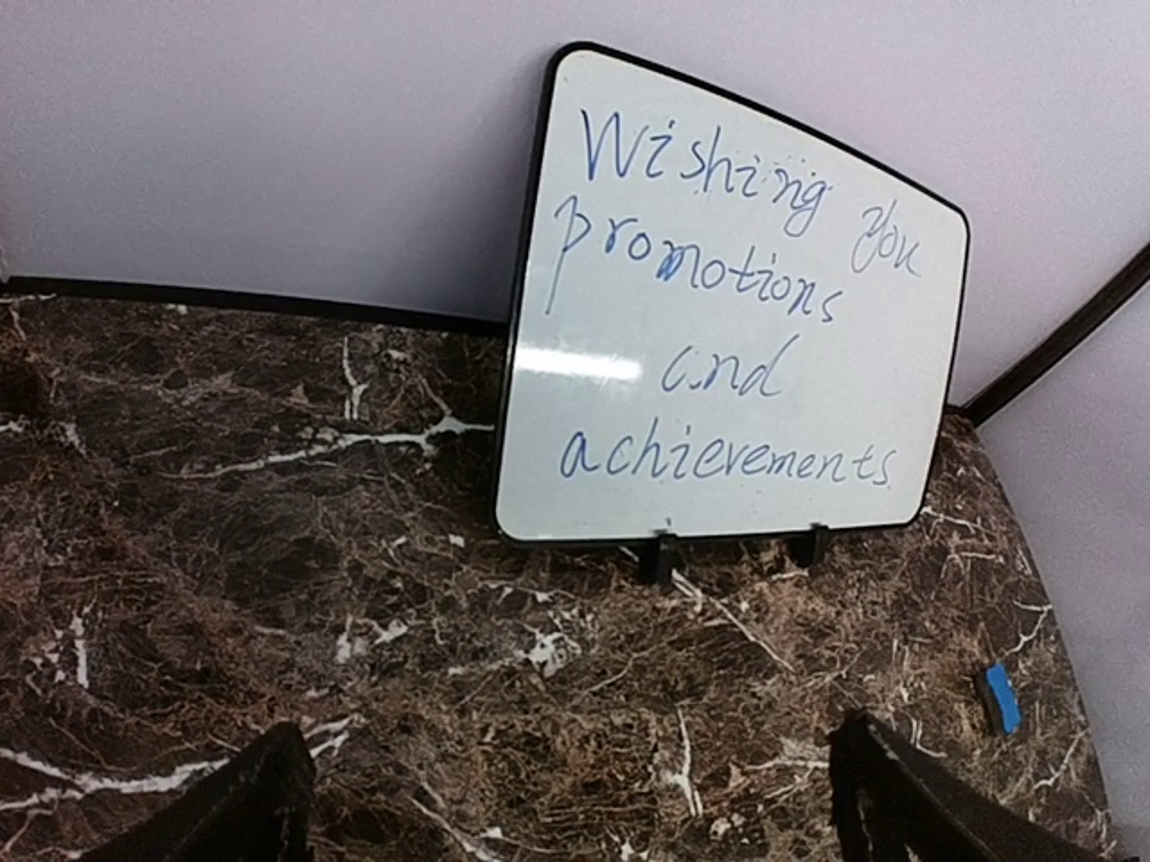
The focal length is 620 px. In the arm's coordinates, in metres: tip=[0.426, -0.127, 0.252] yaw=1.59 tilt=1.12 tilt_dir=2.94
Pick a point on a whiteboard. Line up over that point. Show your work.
Whiteboard: pixel (741, 291)
Going straight down, the gripper lands at: (384, 805)
Gap right in the picture ≈ 0.160 m
Gap up in the picture ≈ 0.289 m
Picture right, in the arm's axes = (cos(yaw), sin(yaw)) = (cos(1.59), sin(1.59)) = (-0.019, 1.000)
Picture up, in the arm's axes = (-sin(yaw), cos(yaw)) = (-1.000, -0.019)
Move = gap right × picture right + gap up × picture up = 0.160 × (-0.019, 1.000) + 0.289 × (-1.000, -0.019) = (-0.292, 0.155) m
Target = tip + move = (0.426, -0.127) + (-0.292, 0.155) = (0.134, 0.028) m
Distance to move = √((-0.292)² + 0.155²) = 0.331 m
Lined up before the move (within 0.02 m)? 0.331 ≥ 0.02, so no
